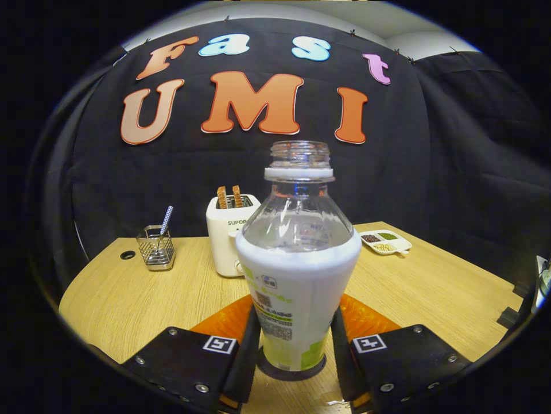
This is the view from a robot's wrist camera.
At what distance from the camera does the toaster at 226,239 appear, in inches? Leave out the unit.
12.1
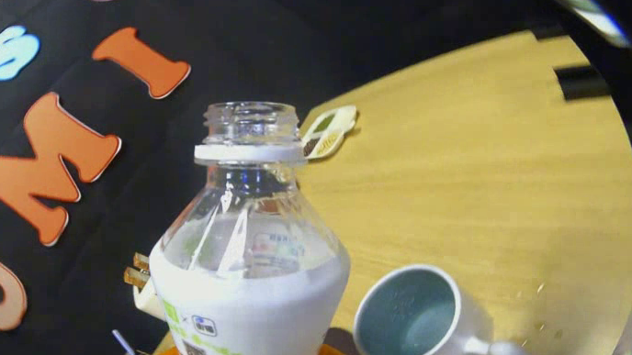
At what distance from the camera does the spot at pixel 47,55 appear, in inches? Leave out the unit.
20.2
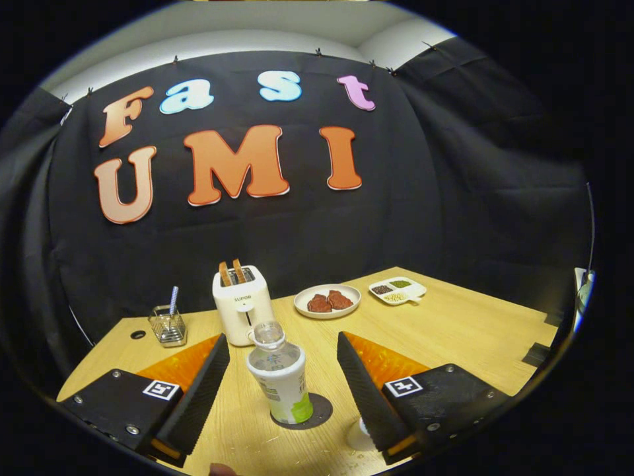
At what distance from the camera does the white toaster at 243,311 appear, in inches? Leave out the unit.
13.6
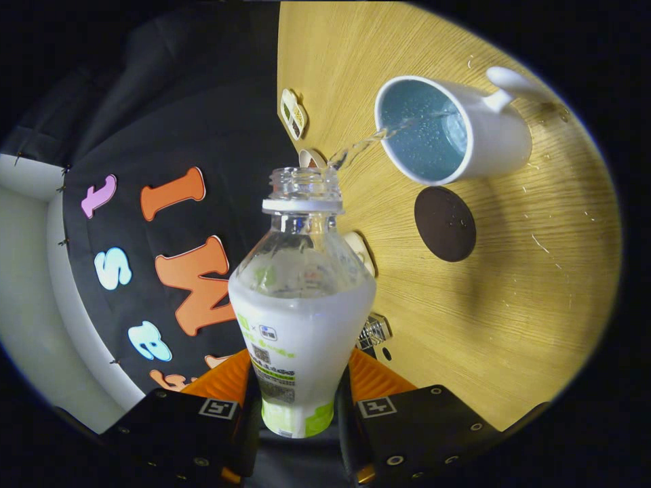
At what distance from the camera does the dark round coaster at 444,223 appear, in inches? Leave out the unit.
9.1
